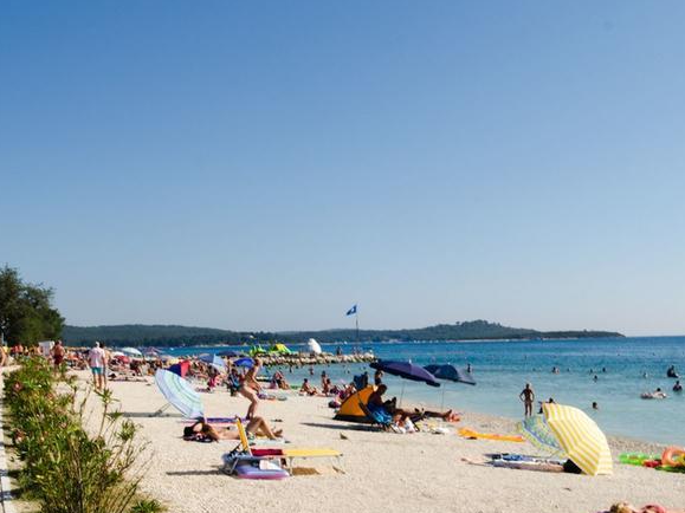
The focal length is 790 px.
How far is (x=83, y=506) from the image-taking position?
6.59 meters

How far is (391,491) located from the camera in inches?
424

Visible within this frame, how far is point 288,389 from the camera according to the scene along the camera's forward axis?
3788 cm

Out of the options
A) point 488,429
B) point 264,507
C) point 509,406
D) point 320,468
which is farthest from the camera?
point 509,406

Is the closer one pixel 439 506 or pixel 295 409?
pixel 439 506

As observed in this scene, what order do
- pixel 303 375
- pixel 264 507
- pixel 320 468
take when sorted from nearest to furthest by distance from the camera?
pixel 264 507 < pixel 320 468 < pixel 303 375

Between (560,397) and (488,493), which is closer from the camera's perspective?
(488,493)

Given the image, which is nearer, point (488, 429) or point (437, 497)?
point (437, 497)

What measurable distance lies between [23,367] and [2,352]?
28.9 metres

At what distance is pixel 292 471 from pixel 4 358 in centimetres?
3576

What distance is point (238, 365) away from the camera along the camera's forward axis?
81.7ft

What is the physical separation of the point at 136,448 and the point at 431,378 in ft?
24.5

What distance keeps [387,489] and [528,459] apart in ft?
14.7

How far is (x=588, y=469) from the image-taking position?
12997 millimetres

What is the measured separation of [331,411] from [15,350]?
33700 millimetres

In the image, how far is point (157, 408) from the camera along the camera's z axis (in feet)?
74.7

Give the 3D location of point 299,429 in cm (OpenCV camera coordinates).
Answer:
(-98, 405, 1832)

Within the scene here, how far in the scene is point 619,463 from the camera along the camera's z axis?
49.0 ft

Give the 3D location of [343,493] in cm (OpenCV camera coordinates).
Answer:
(2, 317, 1044)

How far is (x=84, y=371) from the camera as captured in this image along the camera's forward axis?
4255 centimetres

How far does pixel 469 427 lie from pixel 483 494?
11.6 meters

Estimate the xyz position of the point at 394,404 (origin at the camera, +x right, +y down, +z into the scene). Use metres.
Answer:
(1.32, 3.77, 19.87)

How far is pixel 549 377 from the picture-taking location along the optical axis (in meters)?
51.7
